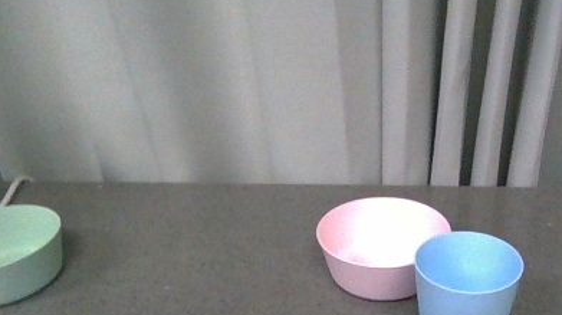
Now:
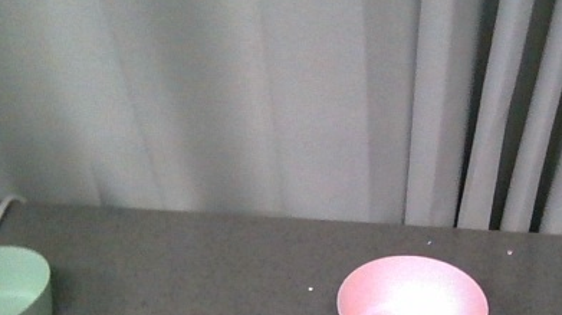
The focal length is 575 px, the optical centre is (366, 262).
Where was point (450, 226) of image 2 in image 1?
[424, 183]
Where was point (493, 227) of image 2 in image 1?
[463, 183]
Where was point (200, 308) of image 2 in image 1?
[196, 254]
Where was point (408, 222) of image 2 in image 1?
[386, 181]
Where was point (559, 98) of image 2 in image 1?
[512, 57]
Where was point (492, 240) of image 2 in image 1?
[462, 193]
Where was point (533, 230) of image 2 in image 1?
[501, 185]
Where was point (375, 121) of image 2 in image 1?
[349, 86]
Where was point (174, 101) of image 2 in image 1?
[168, 78]
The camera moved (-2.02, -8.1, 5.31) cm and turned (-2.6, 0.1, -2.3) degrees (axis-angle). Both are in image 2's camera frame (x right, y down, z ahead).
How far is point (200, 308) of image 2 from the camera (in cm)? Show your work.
In image 1: (196, 254)
Lens distortion: small
Corrected for the turn = (196, 254) rotated by (2.6, -0.1, 2.3) degrees = (196, 221)
Shift in y = 221 - 308 = -87 px
Pixels from centre = 221 - 262 = -41 px
Depth = (focal length * move down - pixels from centre * move ahead) / shift = (575 * (-8.1) - (-41) * 5.31) / (-87) = (-4657.5 - (-217.71)) / (-87) = -4439.79 / (-87) = 51.0 cm
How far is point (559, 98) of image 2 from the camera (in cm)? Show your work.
In image 1: (512, 57)
Lens distortion: small
Corrected for the turn = (512, 57) rotated by (2.6, -0.1, 2.3) degrees = (522, 33)
Shift in y = 33 - 98 = -65 px
Pixels from centre = 33 - 262 = -229 px
Depth = (focal length * move down - pixels from centre * move ahead) / shift = (575 * (-8.1) - (-229) * 5.31) / (-65) = (-4657.5 - (-1215.99)) / (-65) = -3441.51 / (-65) = 52.9 cm
